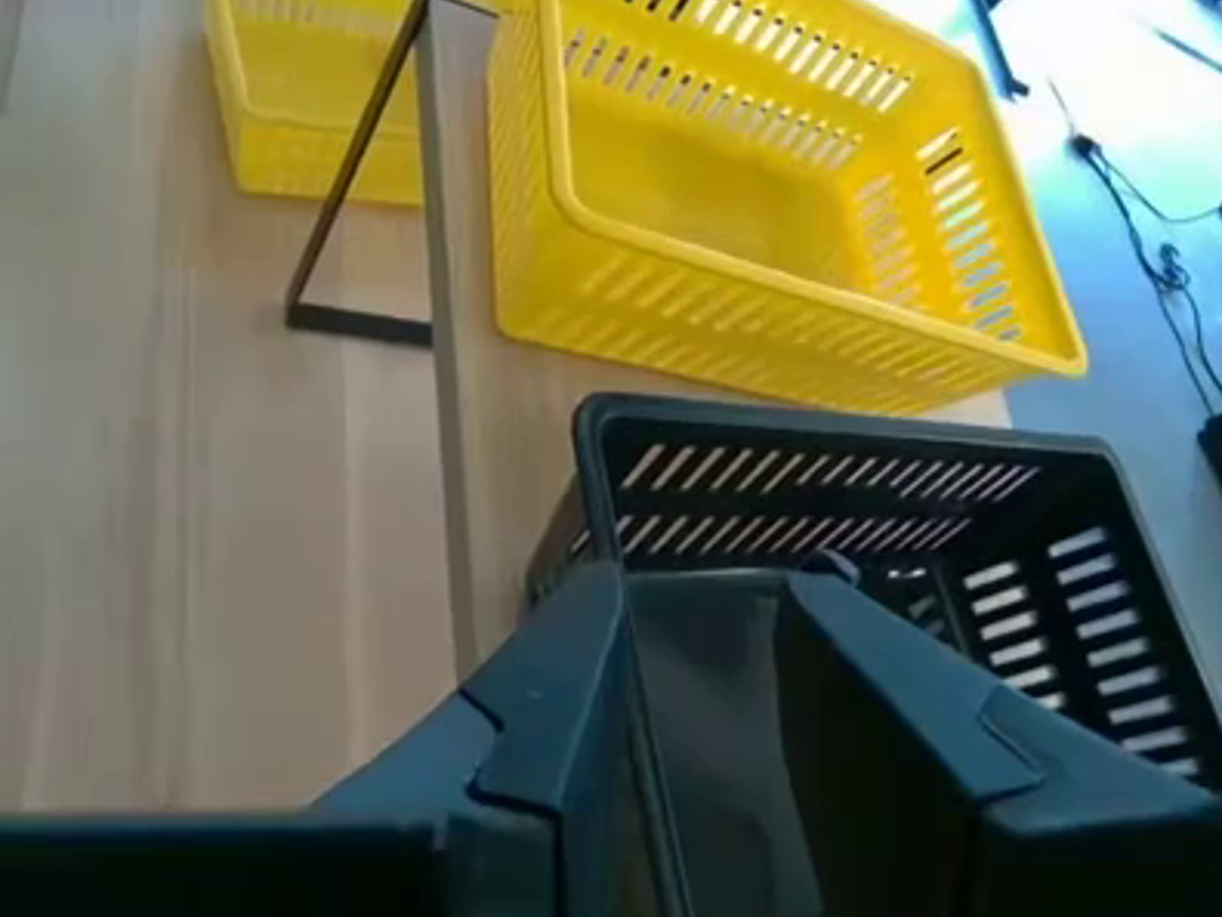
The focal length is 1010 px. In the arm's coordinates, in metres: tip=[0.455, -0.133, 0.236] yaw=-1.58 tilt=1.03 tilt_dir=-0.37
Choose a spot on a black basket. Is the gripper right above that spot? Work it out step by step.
Black basket: at (902, 541)
Where the gripper would land: (218, 894)
Gap right in the picture ~ 0.120 m
Gap up in the picture ~ 0.072 m
Picture right, in the arm's axes = (cos(yaw), sin(yaw)) = (cos(-1.58), sin(-1.58)) = (-0.009, -1.000)
Picture up, in the arm's axes = (-sin(yaw), cos(yaw)) = (1.000, -0.009)
Move = gap right * picture right + gap up * picture up = 0.120 * (-0.009, -1.000) + 0.072 * (1.000, -0.009) = (0.071, -0.121) m
New position = tip + move = (0.455, -0.133) + (0.071, -0.121) = (0.526, -0.254) m
Length of the move = sqrt(0.071**2 + (-0.121)**2) = 0.140 m
Lined up (within 0.02 m)? 0.140 >= 0.02, so no
